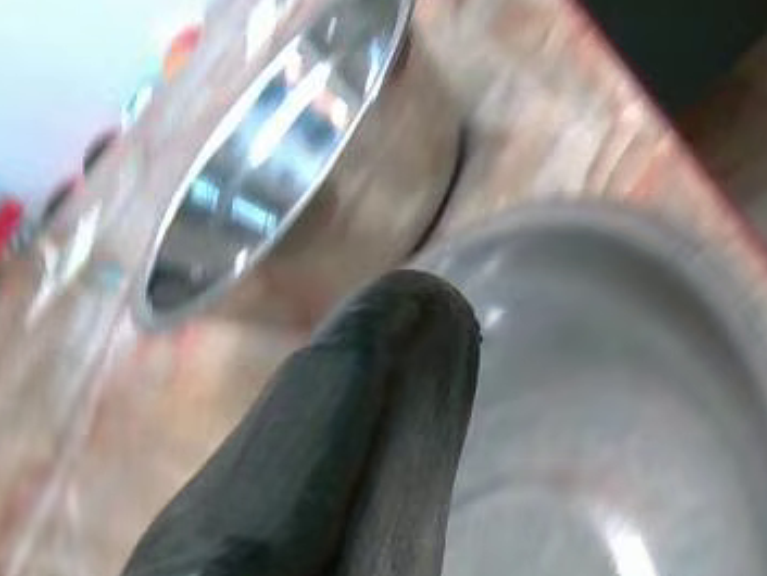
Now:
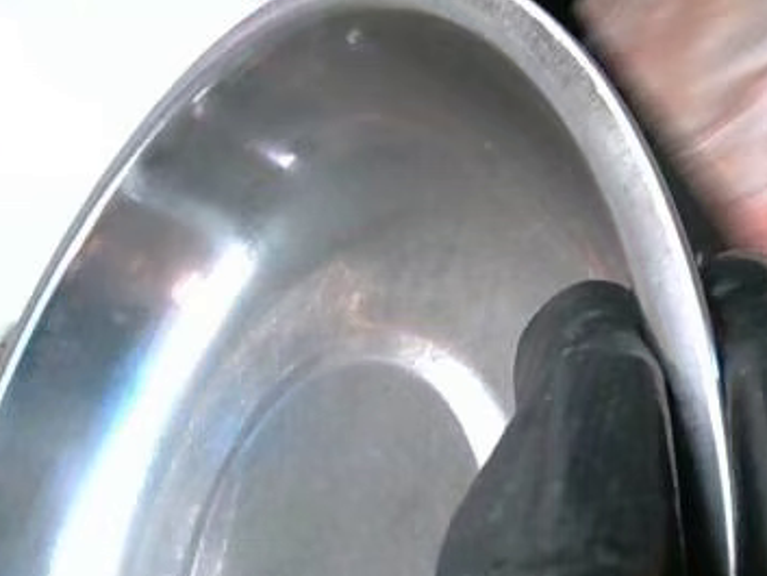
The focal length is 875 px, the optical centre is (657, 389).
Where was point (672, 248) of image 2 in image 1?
moved
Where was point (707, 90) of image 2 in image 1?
out of view
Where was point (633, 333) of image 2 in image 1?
moved
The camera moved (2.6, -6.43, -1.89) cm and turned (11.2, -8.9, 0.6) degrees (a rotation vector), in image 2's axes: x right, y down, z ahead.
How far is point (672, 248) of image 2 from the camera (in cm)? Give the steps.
Match in image 1: it moved, so can't triangulate
Depth by eye: about 7.9 cm
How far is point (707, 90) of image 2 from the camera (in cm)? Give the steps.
Match in image 1: out of view, so can't triangulate
Depth by eye: about 41.3 cm
